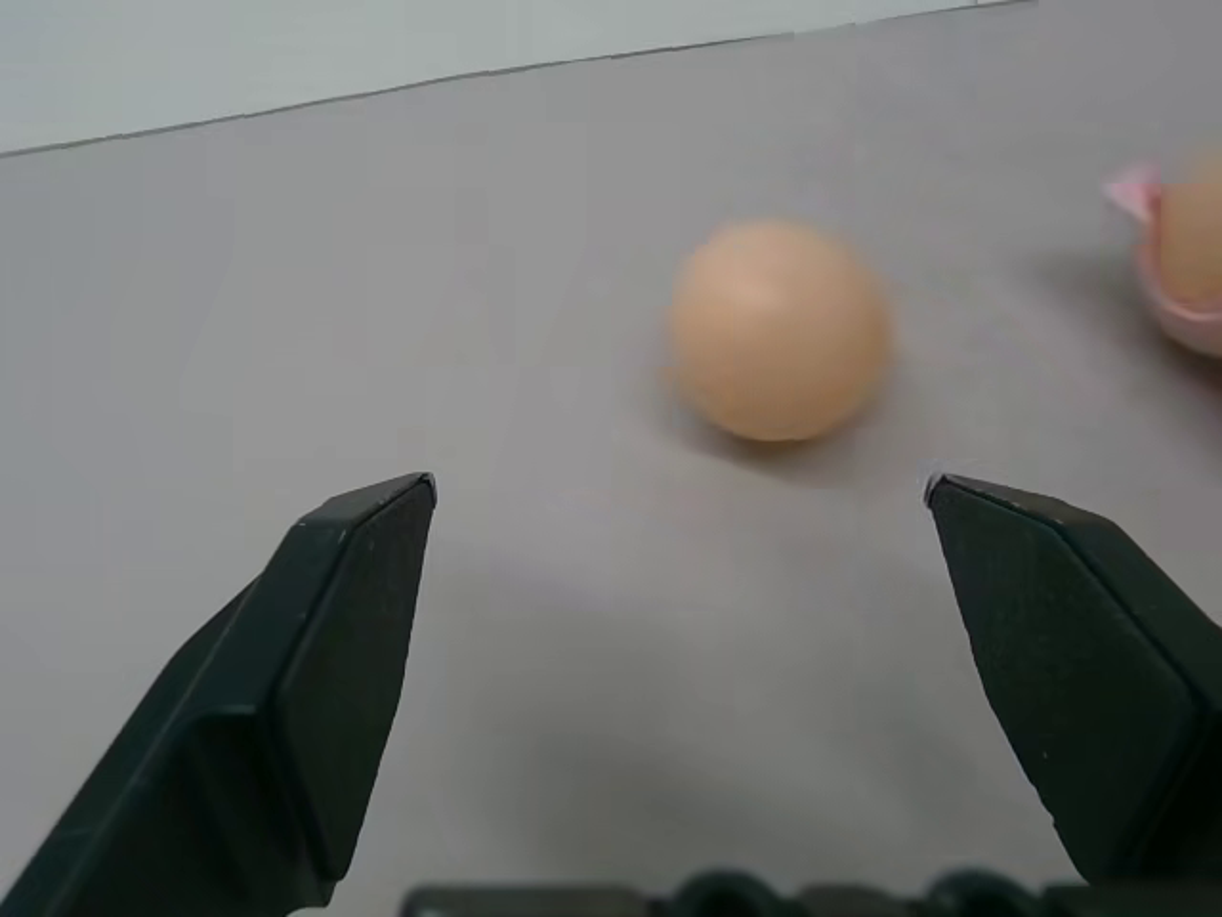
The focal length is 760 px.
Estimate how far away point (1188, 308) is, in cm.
13.6
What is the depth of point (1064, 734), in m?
0.07
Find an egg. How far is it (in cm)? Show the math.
Pixel: (778, 314)
Opposite edges: (670, 338), (889, 323)
Apparent size = sqrt((889 - 670)^2 + (338 - 323)^2) = 220 px
True size ≈ 4.0 cm
Depth = focal length * true size / apparent size = 760 * 4.0 / 220 = 13.8 cm
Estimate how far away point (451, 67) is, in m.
0.23
